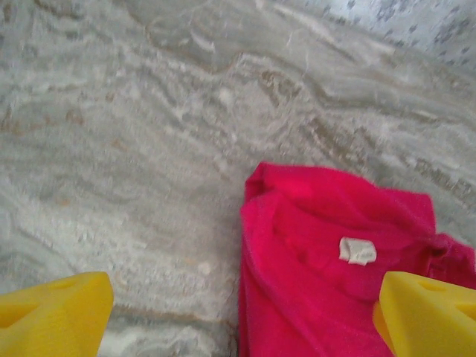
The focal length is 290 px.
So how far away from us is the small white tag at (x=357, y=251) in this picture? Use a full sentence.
In camera coordinates, the small white tag at (x=357, y=251) has a depth of 9.2 inches.

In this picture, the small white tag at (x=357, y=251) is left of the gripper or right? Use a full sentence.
Aligning the TCP with the small white tag at (x=357, y=251) requires a shift to the right.

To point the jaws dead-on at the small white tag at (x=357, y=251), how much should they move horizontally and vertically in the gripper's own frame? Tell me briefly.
Move 3.5 inches right and 3.2 inches down.

